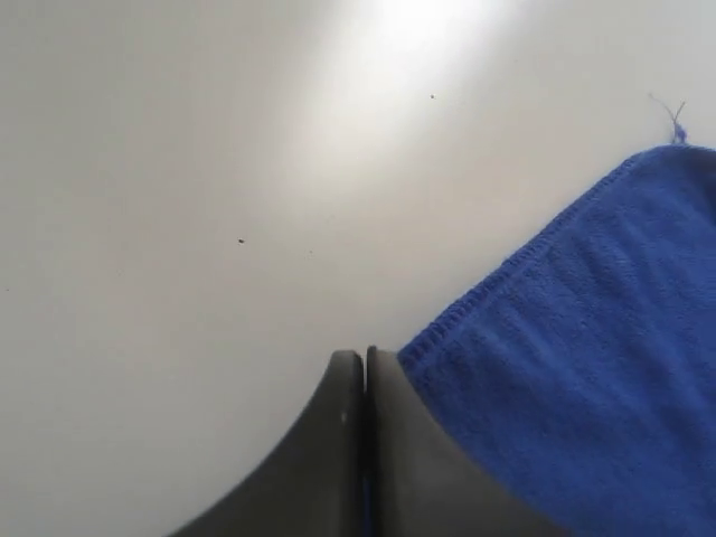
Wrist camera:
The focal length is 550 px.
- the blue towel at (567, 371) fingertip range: 11.1 centimeters
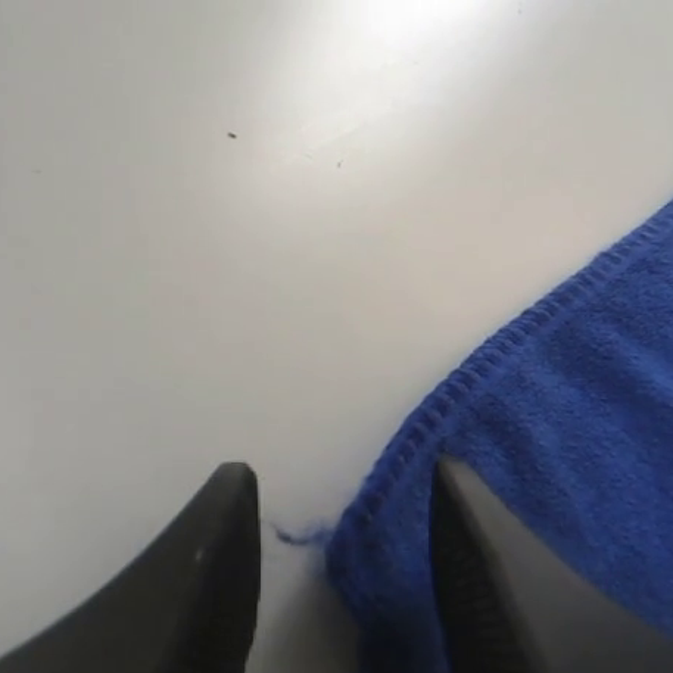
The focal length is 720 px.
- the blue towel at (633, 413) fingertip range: 7.7 centimeters
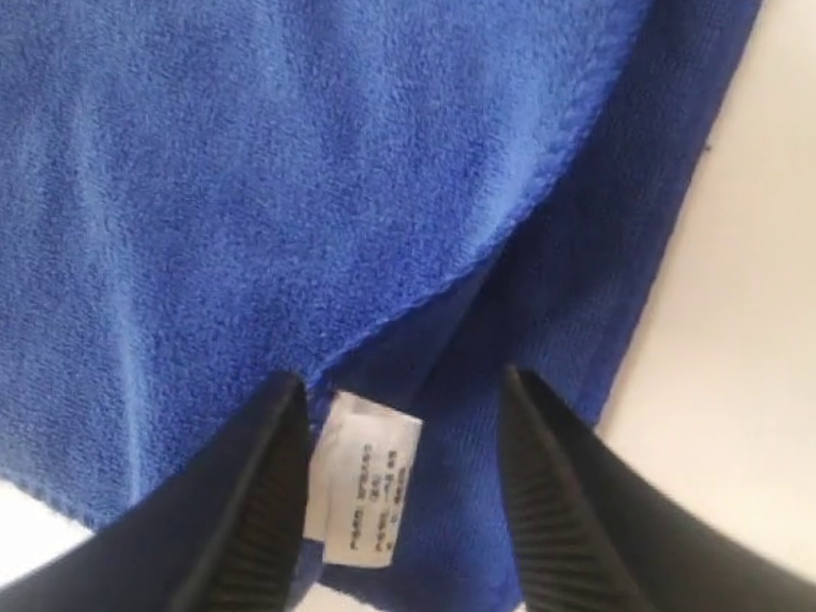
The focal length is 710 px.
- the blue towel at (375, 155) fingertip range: 5.4 centimeters
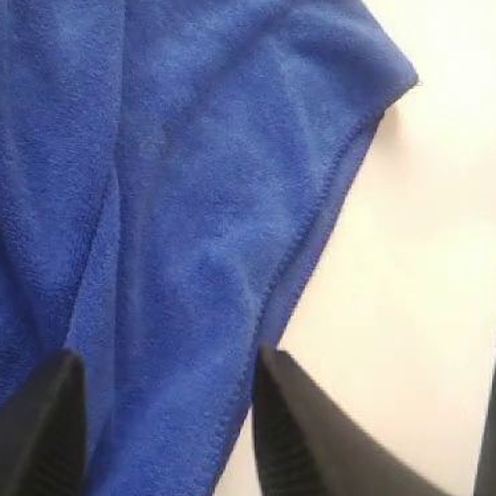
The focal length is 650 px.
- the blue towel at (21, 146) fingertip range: 13.8 centimeters
